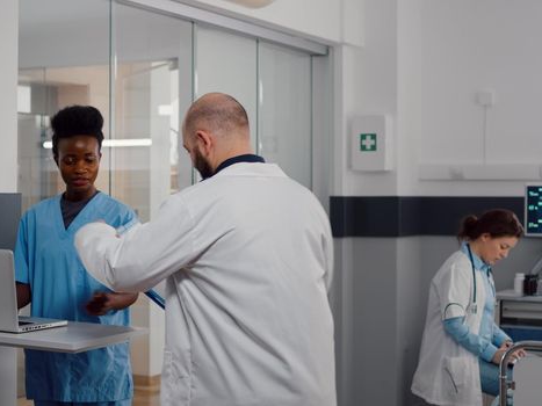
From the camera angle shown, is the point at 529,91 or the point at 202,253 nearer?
the point at 202,253

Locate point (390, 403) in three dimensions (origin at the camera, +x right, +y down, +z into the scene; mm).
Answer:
(791, 1325, 6890)

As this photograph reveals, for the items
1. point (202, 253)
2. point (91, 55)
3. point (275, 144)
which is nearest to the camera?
point (202, 253)

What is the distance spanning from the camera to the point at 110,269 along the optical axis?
285 cm

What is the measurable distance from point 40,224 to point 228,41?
2.48m

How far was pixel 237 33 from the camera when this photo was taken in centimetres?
588

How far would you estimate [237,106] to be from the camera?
10.0ft

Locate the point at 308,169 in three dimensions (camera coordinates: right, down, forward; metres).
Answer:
(0.24, -0.22, 6.81)

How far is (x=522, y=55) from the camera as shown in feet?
23.1

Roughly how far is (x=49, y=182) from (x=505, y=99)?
3.73 m

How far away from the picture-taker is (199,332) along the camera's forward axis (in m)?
2.91

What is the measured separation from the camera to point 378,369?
6900mm

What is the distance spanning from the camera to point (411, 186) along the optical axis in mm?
7133

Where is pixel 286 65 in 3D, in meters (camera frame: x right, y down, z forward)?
(0.09, -0.86, 6.48)

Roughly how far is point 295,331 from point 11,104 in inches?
68.2

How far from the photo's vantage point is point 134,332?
127 inches

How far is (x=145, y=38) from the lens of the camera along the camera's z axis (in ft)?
16.6

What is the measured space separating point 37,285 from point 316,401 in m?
1.14

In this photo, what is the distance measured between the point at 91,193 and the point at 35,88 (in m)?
0.80

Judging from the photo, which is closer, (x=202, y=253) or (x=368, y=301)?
(x=202, y=253)

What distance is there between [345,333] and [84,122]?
3.60 meters

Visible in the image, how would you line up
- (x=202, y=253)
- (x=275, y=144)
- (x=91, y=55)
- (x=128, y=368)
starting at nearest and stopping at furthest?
(x=202, y=253) < (x=128, y=368) < (x=91, y=55) < (x=275, y=144)

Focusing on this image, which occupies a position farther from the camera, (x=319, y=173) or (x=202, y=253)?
(x=319, y=173)
